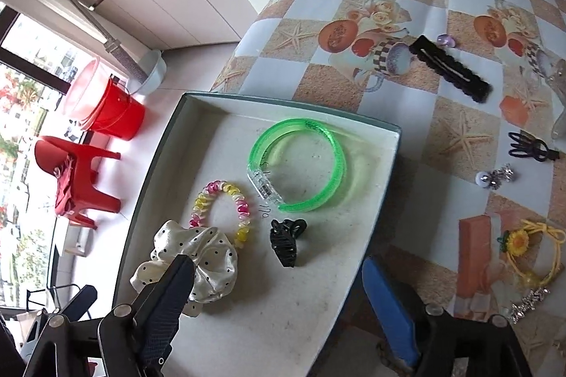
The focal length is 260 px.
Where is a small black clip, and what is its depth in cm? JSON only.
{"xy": [285, 233], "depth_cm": 18.2}
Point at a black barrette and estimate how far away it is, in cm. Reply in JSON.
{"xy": [428, 53], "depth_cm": 17.4}
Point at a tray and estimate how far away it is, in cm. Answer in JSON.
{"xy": [239, 362], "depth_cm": 18.6}
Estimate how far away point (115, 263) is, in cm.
115.0
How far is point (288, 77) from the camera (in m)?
0.234
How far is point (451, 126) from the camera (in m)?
0.165
